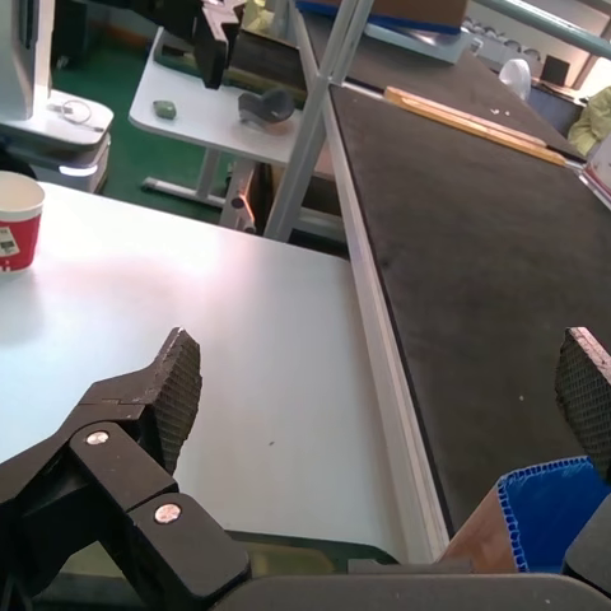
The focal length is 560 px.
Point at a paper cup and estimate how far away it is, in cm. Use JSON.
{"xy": [4, 194], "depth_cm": 68.5}
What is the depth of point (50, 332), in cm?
67.2
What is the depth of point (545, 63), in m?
5.515
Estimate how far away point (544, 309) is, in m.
0.651
